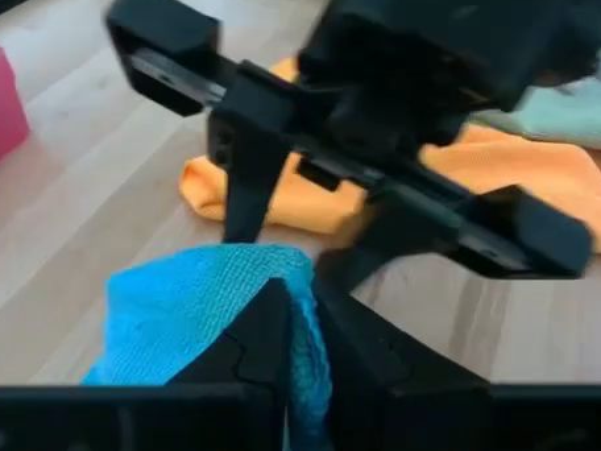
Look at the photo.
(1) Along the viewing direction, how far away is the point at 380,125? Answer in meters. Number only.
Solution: 0.144
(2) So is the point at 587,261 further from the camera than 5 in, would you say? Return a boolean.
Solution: true
